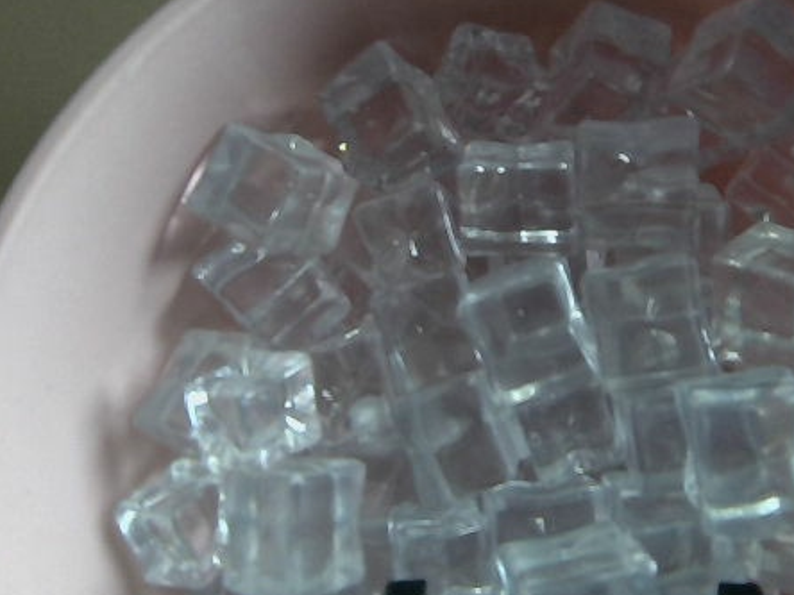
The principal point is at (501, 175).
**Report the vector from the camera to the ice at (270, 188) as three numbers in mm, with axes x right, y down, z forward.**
(-46, 2, 165)

